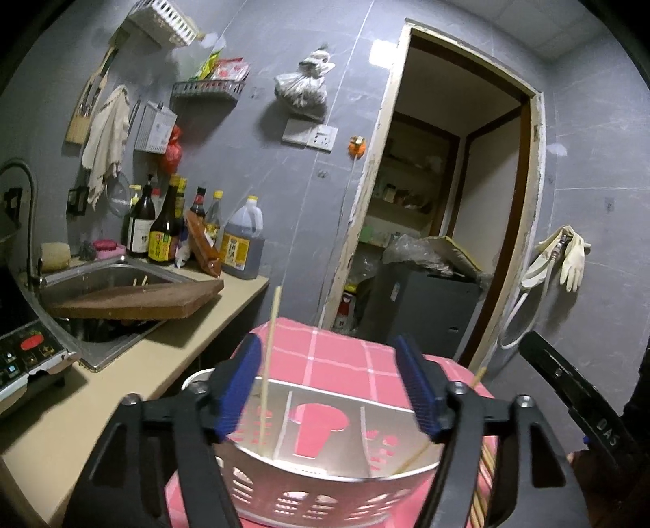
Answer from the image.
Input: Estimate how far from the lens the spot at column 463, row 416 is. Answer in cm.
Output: 6.1cm
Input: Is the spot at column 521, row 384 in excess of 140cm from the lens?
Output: no
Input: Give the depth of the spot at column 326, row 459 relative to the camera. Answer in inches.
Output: 7.1in
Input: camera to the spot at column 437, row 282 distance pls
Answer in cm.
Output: 121.5cm
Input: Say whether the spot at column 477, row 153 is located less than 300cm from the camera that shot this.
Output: yes
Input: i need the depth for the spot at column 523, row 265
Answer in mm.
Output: 804mm
